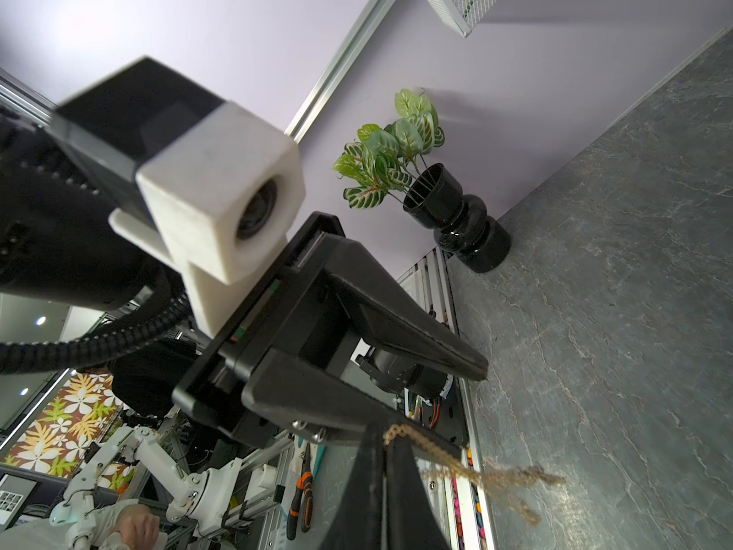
The real-world distance between the point at column 372, row 512 and the black vase located at column 461, row 223 is approximately 0.472m.
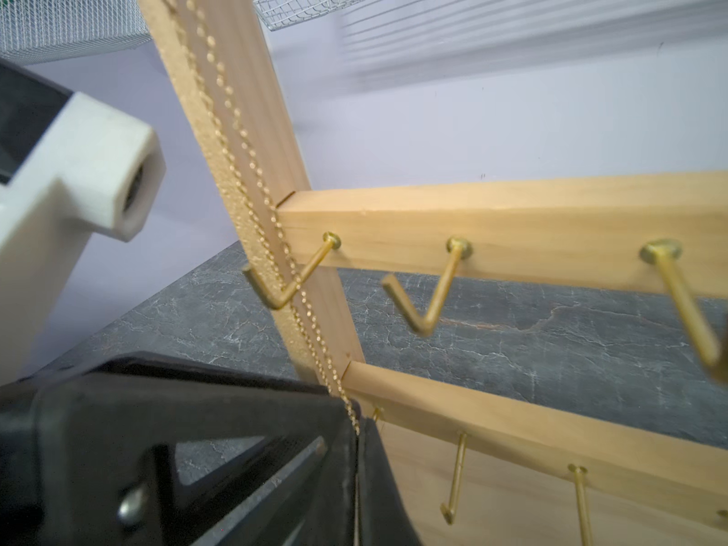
The real-world distance between the point at column 334, row 46 and the point at column 164, row 303 is approximately 0.444m.
